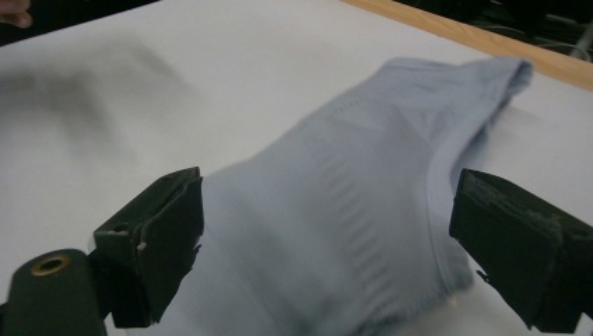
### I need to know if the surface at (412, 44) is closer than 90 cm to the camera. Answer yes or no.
yes

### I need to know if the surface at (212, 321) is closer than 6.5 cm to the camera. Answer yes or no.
no

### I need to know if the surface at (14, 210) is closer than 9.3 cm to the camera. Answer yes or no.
no

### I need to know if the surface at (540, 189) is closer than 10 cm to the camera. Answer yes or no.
no

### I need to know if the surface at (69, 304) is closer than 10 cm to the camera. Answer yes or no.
yes

